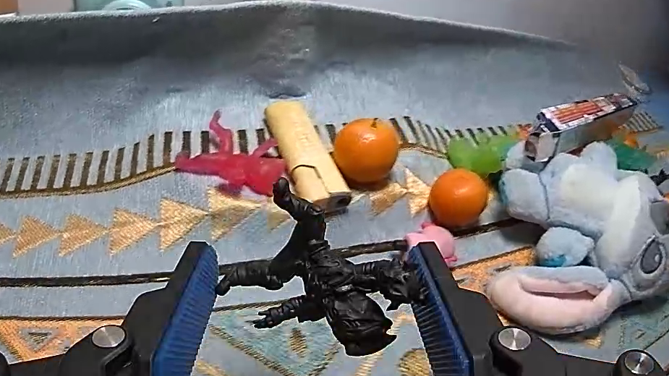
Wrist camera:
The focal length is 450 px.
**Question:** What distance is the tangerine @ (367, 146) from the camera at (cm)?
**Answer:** The depth is 21.9 cm.

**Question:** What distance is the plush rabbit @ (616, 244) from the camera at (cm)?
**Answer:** The depth is 18.9 cm.

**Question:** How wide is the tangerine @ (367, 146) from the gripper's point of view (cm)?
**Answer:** It's about 3.3 cm across.

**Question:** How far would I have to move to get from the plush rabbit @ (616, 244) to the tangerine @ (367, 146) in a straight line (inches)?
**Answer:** ~5.7 in

